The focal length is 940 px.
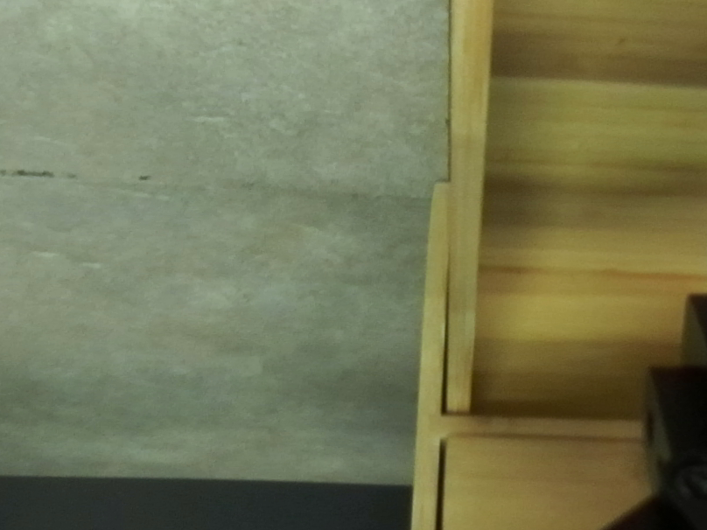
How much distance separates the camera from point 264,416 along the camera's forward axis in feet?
1.579

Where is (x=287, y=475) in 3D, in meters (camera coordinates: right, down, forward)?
(-0.037, 0.124, 0.559)

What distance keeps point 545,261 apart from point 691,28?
0.095 metres

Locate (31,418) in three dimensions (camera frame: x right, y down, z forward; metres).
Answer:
(-0.160, 0.079, 0.507)

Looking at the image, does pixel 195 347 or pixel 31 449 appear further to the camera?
pixel 31 449

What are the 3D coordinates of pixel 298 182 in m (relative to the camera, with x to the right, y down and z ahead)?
(-0.016, -0.025, 0.302)

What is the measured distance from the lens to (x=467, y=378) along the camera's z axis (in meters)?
0.234

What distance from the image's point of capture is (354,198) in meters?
0.307

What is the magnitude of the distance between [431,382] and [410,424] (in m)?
0.230

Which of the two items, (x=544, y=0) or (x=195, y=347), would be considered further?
(x=195, y=347)

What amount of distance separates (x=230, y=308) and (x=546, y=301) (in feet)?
0.476

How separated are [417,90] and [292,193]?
0.066m

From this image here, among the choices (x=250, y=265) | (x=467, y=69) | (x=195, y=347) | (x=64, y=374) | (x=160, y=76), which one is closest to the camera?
(x=467, y=69)

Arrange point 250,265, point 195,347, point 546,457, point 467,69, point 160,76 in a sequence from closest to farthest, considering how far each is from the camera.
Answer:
point 467,69, point 546,457, point 160,76, point 250,265, point 195,347

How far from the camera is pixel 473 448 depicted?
0.241m

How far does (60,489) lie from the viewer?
604 mm

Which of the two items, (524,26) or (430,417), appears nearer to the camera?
(524,26)

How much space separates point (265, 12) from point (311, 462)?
343 millimetres

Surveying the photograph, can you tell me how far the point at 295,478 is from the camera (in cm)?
56.8

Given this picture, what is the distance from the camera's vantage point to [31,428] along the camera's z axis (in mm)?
519

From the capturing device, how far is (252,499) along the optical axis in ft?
1.933

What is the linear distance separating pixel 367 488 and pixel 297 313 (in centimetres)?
23.7

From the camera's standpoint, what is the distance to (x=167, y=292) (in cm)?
37.5
